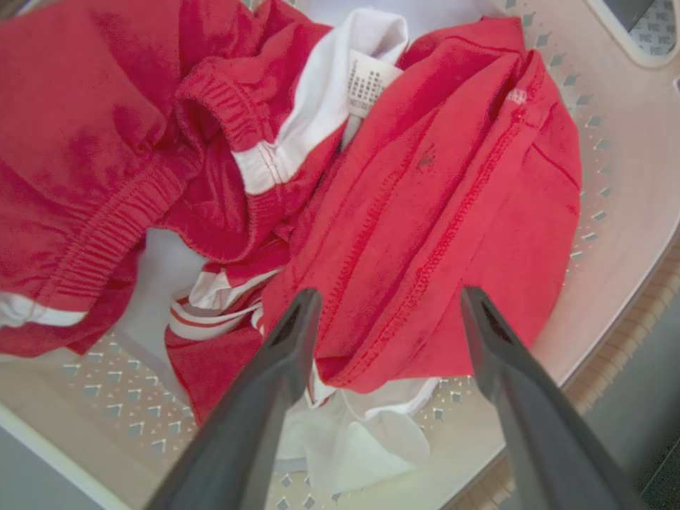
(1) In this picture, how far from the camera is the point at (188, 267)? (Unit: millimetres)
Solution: 205 millimetres
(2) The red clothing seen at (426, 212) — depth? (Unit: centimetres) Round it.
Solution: 13 centimetres
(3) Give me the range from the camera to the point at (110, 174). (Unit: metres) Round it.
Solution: 0.13 metres
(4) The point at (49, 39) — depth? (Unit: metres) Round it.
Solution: 0.11 metres
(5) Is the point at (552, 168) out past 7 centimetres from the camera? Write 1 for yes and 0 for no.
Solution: 1
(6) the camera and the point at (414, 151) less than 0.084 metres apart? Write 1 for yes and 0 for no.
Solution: 0
